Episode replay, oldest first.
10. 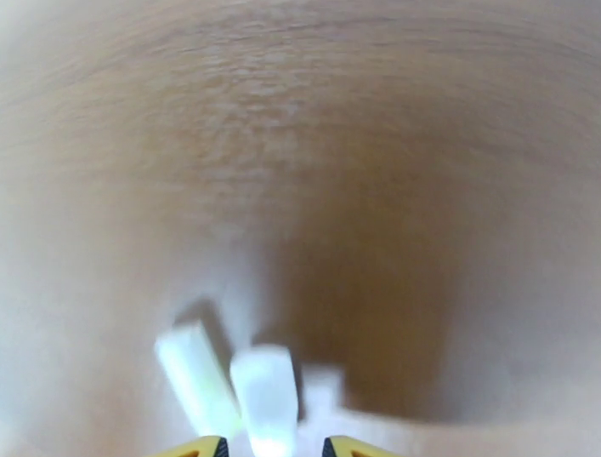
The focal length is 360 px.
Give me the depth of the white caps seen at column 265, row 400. 9.5 centimeters
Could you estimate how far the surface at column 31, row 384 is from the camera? 13.6 centimeters
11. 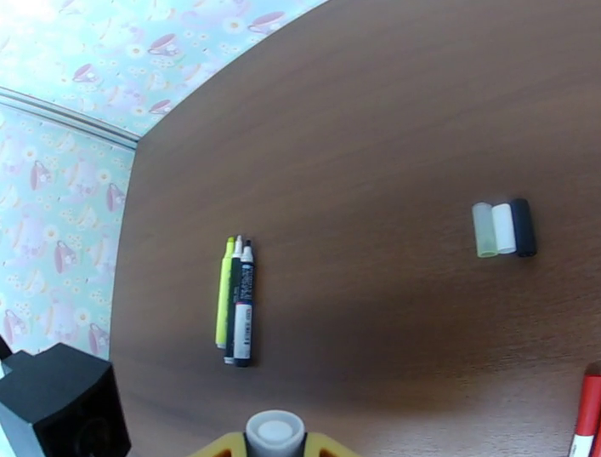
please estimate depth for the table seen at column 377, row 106 32.9 centimeters
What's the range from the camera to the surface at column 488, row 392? 19.9 centimeters
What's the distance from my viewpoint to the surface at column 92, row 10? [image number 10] 9.3 centimeters
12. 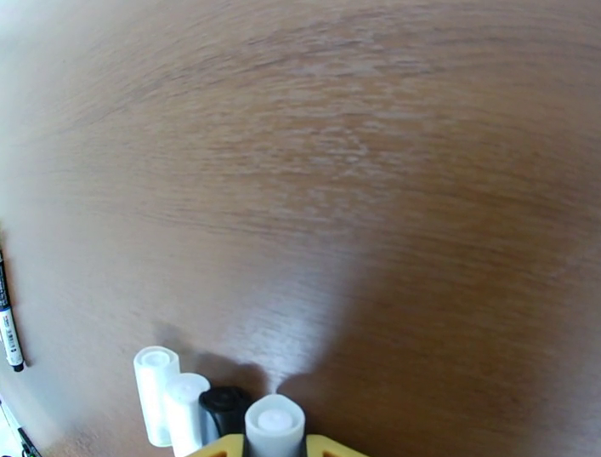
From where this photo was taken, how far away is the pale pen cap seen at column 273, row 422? 7.6 centimeters
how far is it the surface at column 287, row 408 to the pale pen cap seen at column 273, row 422 0.7 centimeters
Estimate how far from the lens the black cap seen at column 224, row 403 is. 8.8 centimeters
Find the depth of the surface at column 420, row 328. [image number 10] 9.1 centimeters
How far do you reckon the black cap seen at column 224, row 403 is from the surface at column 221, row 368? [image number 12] 1.4 centimeters
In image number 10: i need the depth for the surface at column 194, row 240 9.9 centimeters
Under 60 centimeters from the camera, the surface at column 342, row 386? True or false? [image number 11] true
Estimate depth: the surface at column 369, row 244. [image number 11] 29.7 centimeters
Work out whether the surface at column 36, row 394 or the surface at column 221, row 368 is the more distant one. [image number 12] the surface at column 36, row 394
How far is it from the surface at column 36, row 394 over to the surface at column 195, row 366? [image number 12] 28.4 centimeters
